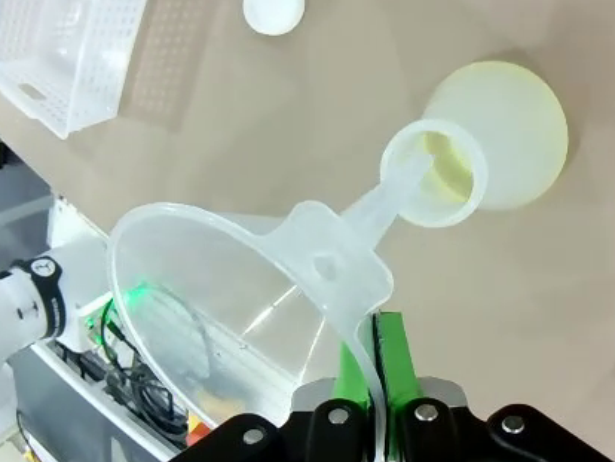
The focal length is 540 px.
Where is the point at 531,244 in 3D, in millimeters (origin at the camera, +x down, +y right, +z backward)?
(11, 164, -372)

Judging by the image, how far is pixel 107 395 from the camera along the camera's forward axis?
897mm

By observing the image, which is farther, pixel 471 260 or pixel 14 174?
pixel 14 174

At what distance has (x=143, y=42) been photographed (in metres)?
0.501

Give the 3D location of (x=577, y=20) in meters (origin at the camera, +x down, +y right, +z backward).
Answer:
(-0.143, 0.181, -0.313)

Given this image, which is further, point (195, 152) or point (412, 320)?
point (195, 152)

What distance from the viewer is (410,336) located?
44.2 cm

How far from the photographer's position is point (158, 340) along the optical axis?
6.58 inches

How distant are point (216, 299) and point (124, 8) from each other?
406mm

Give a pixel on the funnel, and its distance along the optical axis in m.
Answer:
(235, 291), 0.168 m

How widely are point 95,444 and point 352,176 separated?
0.814 metres

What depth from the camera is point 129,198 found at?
56.6 cm

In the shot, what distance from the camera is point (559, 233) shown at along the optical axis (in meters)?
0.359

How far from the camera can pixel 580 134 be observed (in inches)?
13.16

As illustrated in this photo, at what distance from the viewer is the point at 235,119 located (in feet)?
1.540

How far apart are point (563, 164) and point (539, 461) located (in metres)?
0.285

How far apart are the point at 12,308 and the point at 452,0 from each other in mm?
653

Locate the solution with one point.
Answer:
(523, 135)
